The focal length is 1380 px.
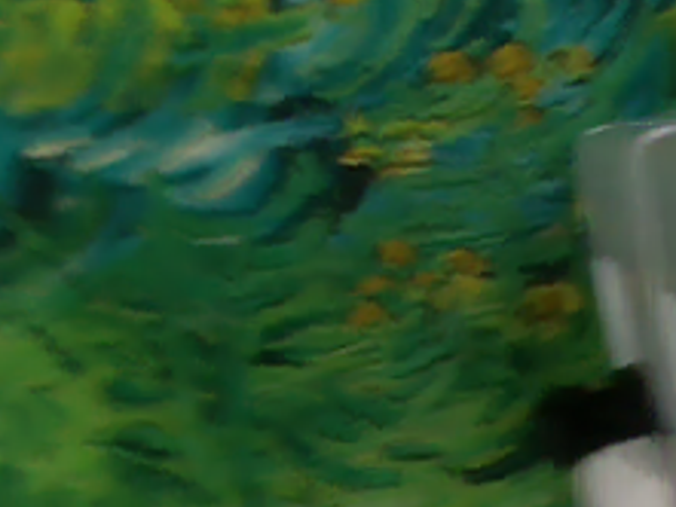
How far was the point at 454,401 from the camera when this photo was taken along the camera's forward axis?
1.531ft

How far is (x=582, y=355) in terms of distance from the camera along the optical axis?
46.3 centimetres

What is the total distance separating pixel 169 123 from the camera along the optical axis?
0.46 meters

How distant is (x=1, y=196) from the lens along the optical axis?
46.0cm

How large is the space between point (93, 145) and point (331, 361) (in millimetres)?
107

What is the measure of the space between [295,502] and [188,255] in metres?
0.09

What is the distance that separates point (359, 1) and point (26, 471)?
0.19m

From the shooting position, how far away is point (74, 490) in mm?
470

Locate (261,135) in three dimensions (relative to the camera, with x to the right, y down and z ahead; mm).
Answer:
(-25, -39, 458)

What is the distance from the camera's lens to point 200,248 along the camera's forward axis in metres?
0.46

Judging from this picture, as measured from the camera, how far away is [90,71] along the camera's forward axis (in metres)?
0.46

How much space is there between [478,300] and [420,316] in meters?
0.02

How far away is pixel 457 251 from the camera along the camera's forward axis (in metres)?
0.46

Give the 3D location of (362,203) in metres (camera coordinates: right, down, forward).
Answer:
(0.008, -0.017, 0.460)

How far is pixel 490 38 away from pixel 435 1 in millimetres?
22

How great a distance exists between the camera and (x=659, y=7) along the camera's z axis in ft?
1.49

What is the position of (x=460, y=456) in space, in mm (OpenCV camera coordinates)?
(42, 69, 468)
